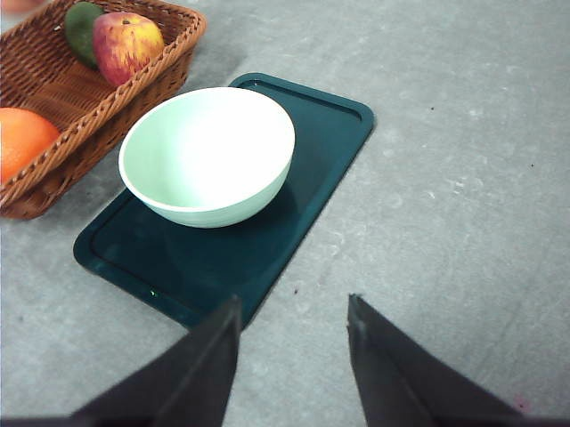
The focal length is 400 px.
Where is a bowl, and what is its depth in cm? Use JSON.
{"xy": [205, 159], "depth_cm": 36.2}
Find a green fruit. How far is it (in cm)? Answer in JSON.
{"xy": [82, 13], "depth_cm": 43.0}
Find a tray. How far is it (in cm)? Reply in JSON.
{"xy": [181, 269], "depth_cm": 31.4}
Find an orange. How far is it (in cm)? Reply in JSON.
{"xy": [27, 135], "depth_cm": 32.7}
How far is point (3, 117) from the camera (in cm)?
32.5
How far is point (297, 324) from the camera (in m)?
0.286
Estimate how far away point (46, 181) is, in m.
0.336
